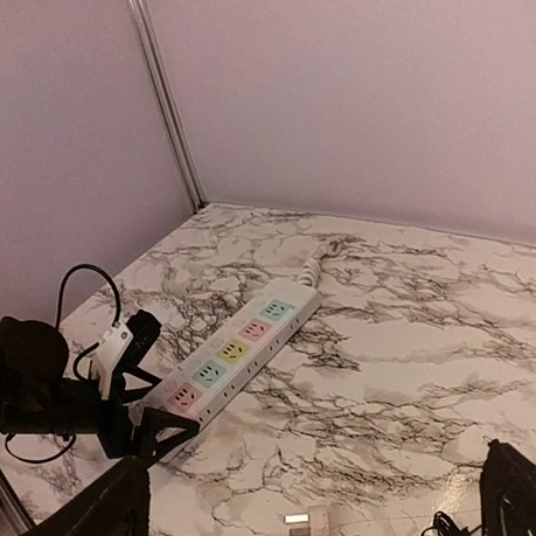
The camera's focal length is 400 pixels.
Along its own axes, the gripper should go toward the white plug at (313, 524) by 0.6cm right and 22.6cm down.
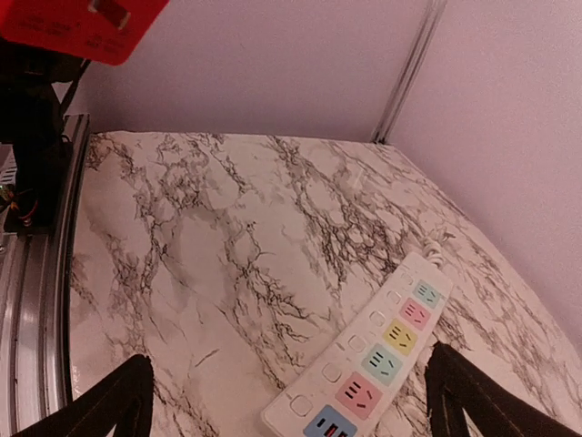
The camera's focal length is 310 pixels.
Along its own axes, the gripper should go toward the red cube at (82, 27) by 6.3cm left and 10.9cm up.
